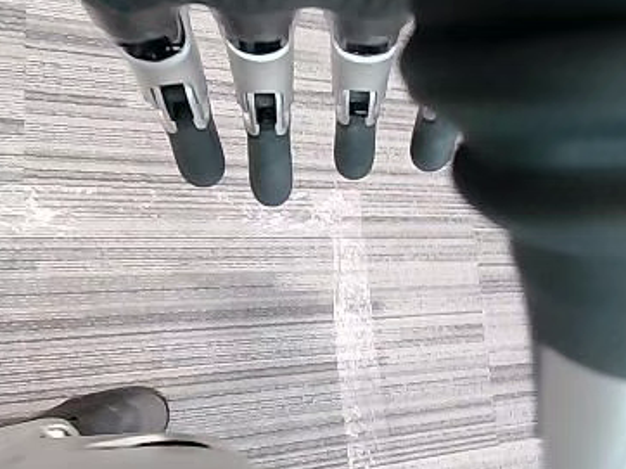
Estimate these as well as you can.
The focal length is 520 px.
Quick check: how far is the spot at <151, 194> from the spot at <339, 310>?
a. 18.5 in
b. 2.2 in
c. 4.4 in
d. 9.1 in
-> d. 9.1 in
Quick check: how far is the spot at <223, 189> from the spot at <491, 63>?
a. 33.5 in
b. 55.8 in
c. 93.1 in
d. 20.1 in
-> d. 20.1 in
Quick check: how far is the spot at <339, 83> from the spot at <42, 206>?
a. 16.8 in
b. 3.6 in
c. 7.8 in
d. 36.5 in
-> a. 16.8 in
